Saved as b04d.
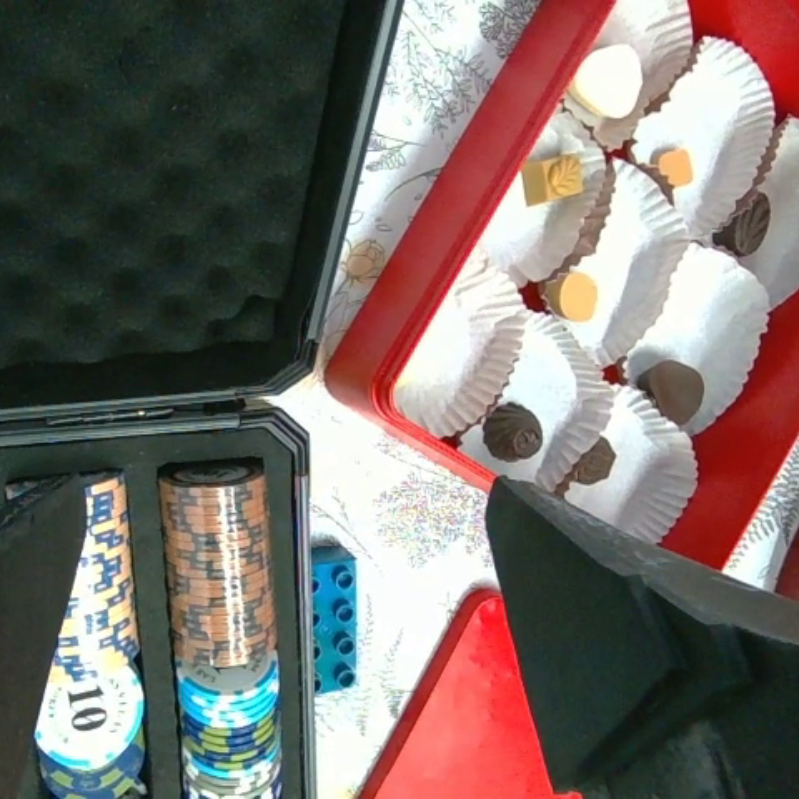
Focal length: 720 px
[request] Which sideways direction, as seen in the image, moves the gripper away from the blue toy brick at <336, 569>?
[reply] left
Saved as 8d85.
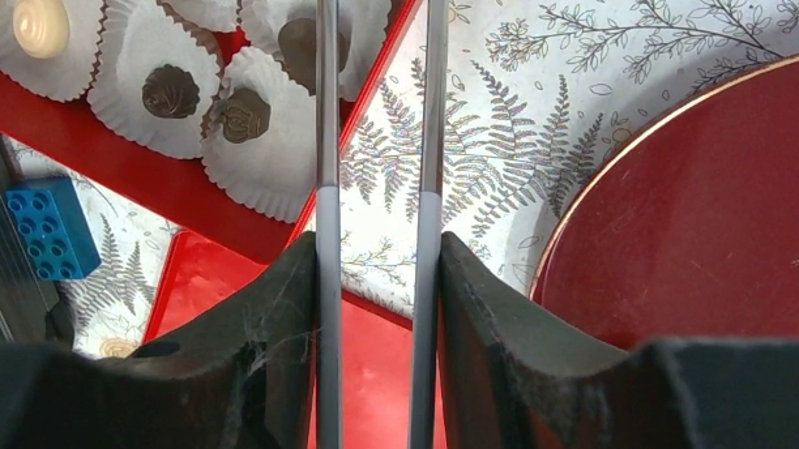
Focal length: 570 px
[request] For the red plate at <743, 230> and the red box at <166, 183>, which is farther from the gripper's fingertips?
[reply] the red plate
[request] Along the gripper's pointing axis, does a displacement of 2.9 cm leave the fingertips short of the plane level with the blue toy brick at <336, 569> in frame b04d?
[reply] yep
